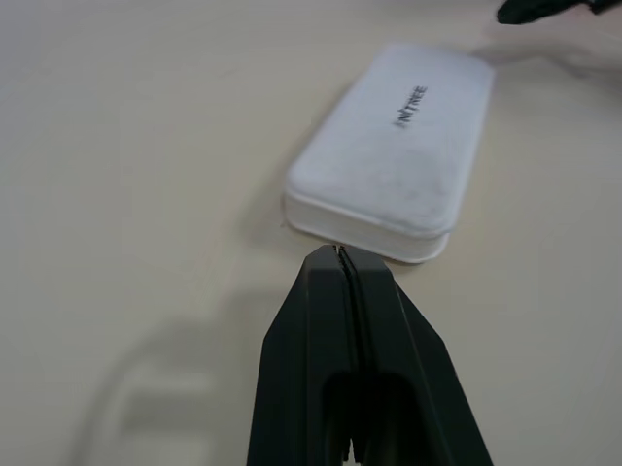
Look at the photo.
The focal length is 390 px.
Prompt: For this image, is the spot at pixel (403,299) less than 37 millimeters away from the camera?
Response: No

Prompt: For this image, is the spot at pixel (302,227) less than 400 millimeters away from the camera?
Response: Yes

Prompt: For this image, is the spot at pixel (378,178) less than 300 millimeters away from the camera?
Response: Yes

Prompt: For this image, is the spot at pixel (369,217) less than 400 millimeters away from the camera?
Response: Yes

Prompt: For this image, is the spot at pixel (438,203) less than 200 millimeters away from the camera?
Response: Yes

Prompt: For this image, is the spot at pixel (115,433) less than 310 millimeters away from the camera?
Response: Yes

